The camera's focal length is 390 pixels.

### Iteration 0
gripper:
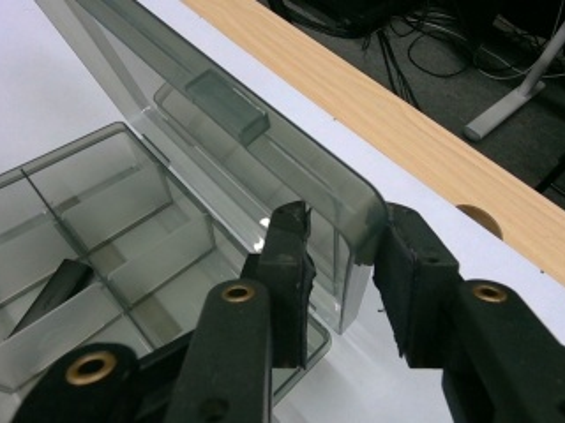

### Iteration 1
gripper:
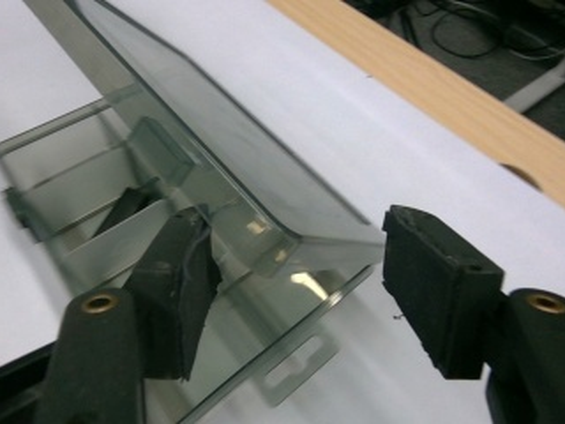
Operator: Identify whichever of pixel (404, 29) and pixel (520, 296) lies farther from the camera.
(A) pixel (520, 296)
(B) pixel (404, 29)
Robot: (B)
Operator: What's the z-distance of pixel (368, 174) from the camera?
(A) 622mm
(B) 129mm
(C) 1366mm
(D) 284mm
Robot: (D)
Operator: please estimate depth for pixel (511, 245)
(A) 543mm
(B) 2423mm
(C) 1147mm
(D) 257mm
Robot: (D)
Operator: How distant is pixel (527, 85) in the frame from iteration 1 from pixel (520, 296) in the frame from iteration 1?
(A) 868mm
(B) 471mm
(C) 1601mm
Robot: (C)
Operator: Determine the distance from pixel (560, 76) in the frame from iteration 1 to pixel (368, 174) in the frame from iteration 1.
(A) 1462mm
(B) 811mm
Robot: (A)
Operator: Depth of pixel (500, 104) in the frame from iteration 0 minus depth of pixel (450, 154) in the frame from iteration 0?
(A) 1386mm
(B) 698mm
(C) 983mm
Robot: (C)
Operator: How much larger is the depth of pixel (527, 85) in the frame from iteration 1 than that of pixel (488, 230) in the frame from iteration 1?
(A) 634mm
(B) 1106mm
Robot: (B)
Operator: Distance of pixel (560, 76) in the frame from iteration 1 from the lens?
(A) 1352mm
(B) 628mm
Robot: (A)
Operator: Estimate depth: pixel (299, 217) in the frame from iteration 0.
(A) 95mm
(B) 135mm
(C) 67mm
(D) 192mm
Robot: (A)
